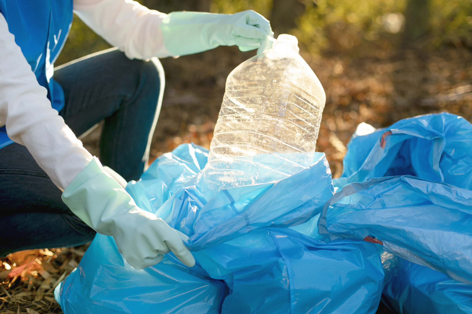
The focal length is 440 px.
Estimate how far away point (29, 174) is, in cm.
86.0
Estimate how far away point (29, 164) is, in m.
0.869
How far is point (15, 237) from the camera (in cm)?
87.4
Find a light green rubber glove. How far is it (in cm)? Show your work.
Position in the image: (122, 219)
Edge pixels: (73, 180), (190, 266)
Size in the image = √((190 - 73)² + (266 - 180)²) = 145 px
Actual size ≈ 23.0 cm
Distance from the camera = focal length × actual size / size in the image = 440 × 23.0 / 145 = 69.8 cm
